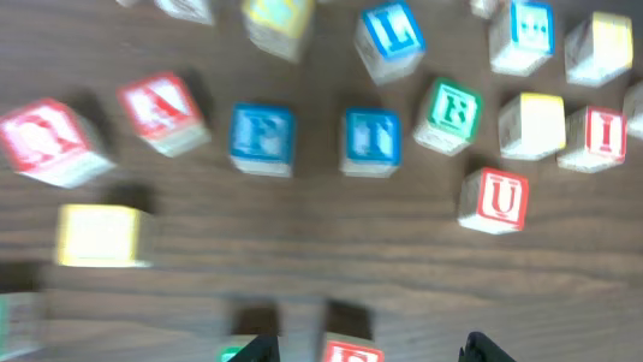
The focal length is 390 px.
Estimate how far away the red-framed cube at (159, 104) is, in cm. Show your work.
True span ≈ 4.2 cm
Endpoints: (147, 79), (183, 151)
Span in pixels = sqrt((183 - 147)^2 + (151 - 79)^2) = 80 px
Depth = focal length * true span / span in pixels = 390 * 4.2 / 80 = 20.5 cm
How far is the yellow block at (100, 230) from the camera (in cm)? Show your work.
True span ≈ 3.0 cm
Endpoints: (100, 205), (100, 266)
Span in pixels = 266 - 205 = 61 px
Depth = focal length * true span / span in pixels = 390 * 3.0 / 61 = 19.2 cm
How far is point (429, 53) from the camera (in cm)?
27.0
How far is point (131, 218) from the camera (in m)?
0.19
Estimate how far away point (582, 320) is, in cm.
26.5
